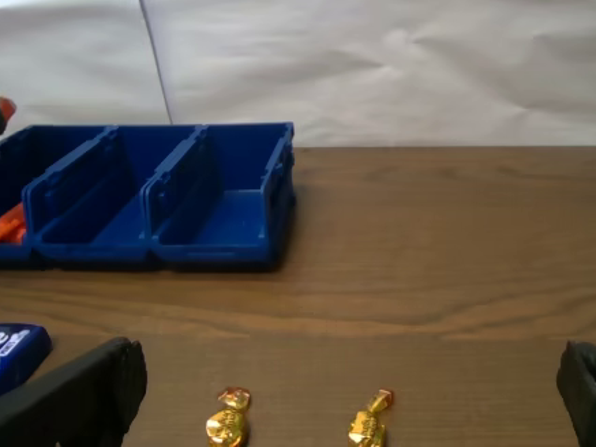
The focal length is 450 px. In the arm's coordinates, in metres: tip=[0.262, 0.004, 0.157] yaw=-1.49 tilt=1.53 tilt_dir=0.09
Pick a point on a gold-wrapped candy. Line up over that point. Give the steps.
Gold-wrapped candy: at (227, 424)
Going straight down, the gripper lands: below the picture
Error right in the picture ≈ -0.082 m
Error up in the picture ≈ 0.087 m
Picture right, in the arm's axes = (cos(yaw), sin(yaw)) = (cos(-1.49), sin(-1.49)) = (0.081, -0.997)
Picture up, in the arm's axes = (-sin(yaw), cos(yaw)) = (0.997, 0.081)
Move = error right × picture right + error up × picture up = -0.082 × (0.081, -0.997) + 0.087 × (0.997, 0.081) = (0.080, 0.089) m
Goal = tip + move = (0.262, 0.004) + (0.080, 0.089) = (0.342, 0.093) m
Distance to move = √(0.080² + 0.089²) = 0.120 m
Lined up to begin with (within 0.02 m)? 0.120 ≥ 0.02, so no
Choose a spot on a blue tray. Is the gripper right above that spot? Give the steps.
Blue tray: at (169, 192)
Going straight down, the gripper lands: below the picture
Error right in the picture ≈ -0.164 m
Error up in the picture ≈ 0.252 m
Picture right, in the arm's axes = (cos(yaw), sin(yaw)) = (cos(-1.49), sin(-1.49)) = (0.081, -0.997)
Picture up, in the arm's axes = (-sin(yaw), cos(yaw)) = (0.997, 0.081)
Move = error right × picture right + error up × picture up = -0.164 × (0.081, -0.997) + 0.252 × (0.997, 0.081) = (0.238, 0.184) m
Goal = tip + move = (0.262, 0.004) + (0.238, 0.184) = (0.500, 0.188) m
Distance to move = √(0.238² + 0.184²) = 0.301 m
Lined up (within 0.02 m)? 0.301 ≥ 0.02, so no
